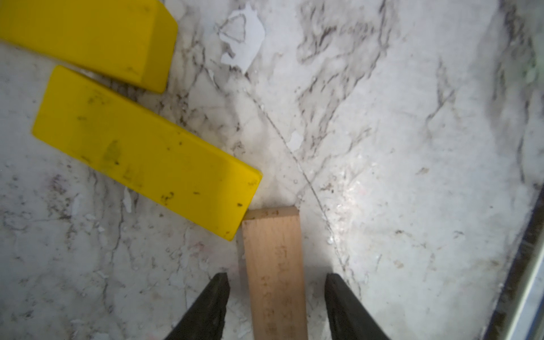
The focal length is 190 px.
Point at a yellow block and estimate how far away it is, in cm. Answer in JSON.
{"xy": [89, 122], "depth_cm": 7.7}
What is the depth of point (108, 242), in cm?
9.5
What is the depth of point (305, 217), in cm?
9.3
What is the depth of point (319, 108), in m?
0.088
